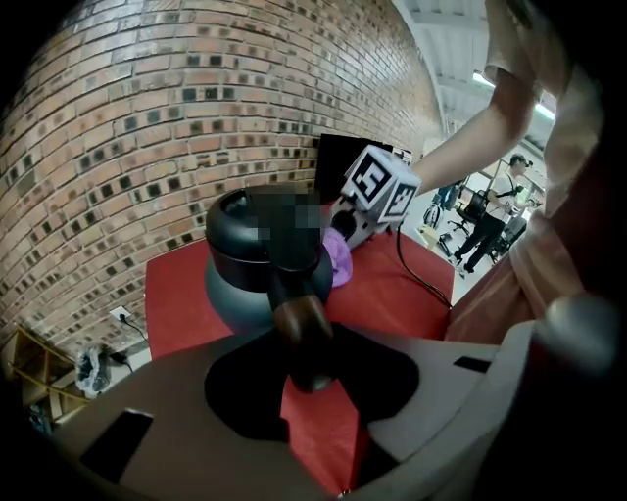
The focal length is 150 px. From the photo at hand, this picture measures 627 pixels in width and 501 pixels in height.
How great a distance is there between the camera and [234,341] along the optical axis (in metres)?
0.061

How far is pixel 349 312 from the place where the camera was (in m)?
0.271

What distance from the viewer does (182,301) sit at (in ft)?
0.766

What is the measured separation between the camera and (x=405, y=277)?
0.360m

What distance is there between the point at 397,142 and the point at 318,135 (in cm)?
132.2

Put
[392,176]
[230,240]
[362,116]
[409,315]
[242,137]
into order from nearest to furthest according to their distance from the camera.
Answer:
[230,240], [392,176], [409,315], [242,137], [362,116]

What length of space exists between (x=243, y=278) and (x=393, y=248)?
0.491 m

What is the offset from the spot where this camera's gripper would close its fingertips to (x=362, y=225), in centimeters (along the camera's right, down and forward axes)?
(7.8, -8.5, 11.8)

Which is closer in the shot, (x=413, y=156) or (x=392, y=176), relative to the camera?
(x=392, y=176)

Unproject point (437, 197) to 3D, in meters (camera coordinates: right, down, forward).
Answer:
(2.350, -0.877, 2.136)

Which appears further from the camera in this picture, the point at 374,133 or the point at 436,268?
the point at 374,133

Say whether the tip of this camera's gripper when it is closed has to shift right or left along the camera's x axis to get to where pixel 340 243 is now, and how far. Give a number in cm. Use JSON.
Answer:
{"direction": "right", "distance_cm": 4.5}

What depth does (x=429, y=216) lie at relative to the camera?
6.825 ft

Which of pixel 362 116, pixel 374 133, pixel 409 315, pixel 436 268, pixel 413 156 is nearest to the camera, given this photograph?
pixel 409 315

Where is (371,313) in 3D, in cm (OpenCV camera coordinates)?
(12.8, 14.1, 27.3)

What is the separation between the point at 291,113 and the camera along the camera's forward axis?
54.4 cm

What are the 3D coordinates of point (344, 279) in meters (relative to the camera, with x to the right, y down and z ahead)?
(0.066, 0.065, 0.268)

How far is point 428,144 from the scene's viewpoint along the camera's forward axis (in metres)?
1.060

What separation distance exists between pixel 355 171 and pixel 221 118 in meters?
0.554

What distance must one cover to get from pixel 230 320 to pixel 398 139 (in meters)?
2.115

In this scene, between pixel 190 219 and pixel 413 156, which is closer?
pixel 190 219

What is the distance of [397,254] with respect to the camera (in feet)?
1.428

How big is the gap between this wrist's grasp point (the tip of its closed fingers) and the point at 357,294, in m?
0.229

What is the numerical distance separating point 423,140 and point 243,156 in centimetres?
328.9

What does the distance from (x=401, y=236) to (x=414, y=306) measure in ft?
1.080

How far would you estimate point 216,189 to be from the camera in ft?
1.748

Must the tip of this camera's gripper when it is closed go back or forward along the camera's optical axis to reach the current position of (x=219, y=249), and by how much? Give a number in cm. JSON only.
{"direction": "back", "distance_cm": 2.8}
